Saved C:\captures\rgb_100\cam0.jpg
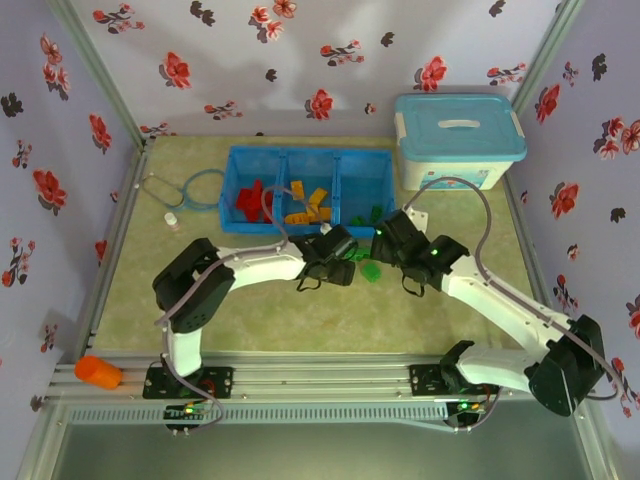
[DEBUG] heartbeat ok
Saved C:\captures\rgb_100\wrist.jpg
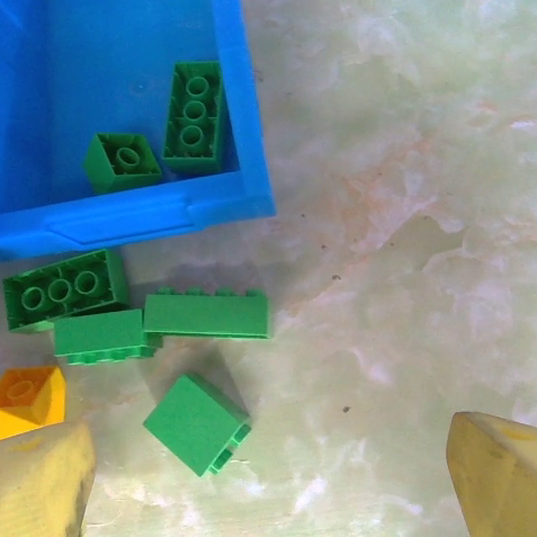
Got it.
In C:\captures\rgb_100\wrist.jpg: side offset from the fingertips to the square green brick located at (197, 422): 3.3 cm left
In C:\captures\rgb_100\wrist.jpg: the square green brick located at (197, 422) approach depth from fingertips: 9.0 cm
